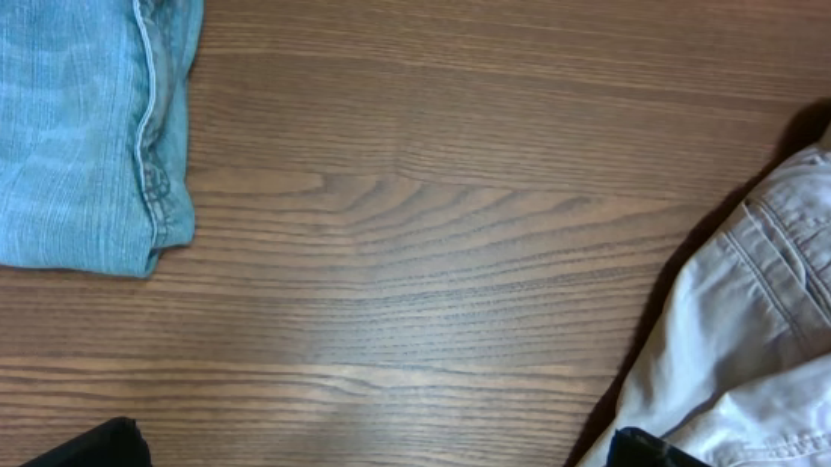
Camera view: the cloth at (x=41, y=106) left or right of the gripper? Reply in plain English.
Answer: My answer: left.
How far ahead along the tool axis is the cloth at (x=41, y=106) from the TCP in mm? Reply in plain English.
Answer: Around 216 mm forward.
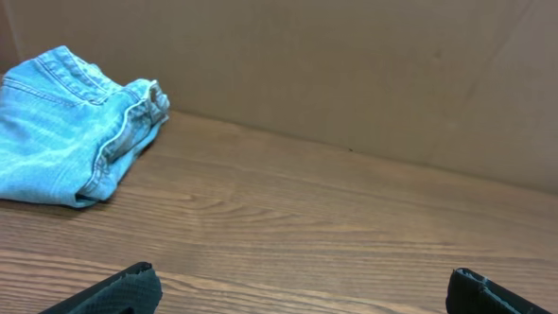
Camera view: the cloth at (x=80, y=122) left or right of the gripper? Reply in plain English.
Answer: My answer: left.
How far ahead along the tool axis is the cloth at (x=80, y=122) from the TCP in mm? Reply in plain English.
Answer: Around 302 mm forward.
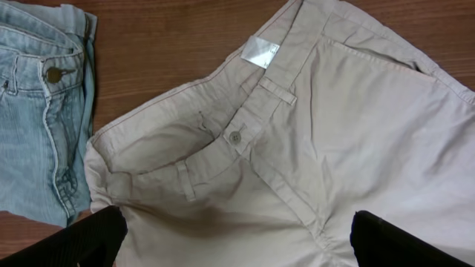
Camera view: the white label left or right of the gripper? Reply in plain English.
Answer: My answer: right.
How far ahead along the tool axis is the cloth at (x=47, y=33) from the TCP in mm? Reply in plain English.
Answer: Around 251 mm forward.
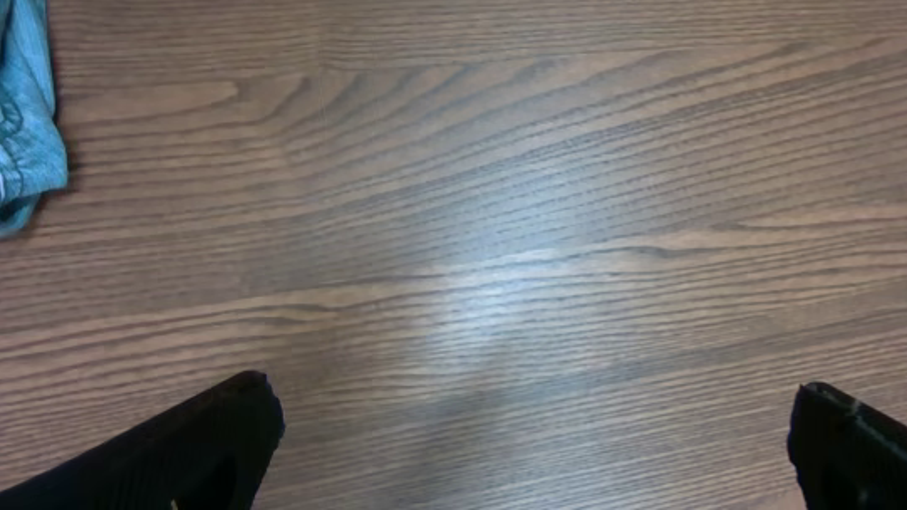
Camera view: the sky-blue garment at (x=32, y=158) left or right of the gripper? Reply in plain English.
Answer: My answer: left.
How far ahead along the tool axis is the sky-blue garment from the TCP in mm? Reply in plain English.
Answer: Around 165 mm forward.
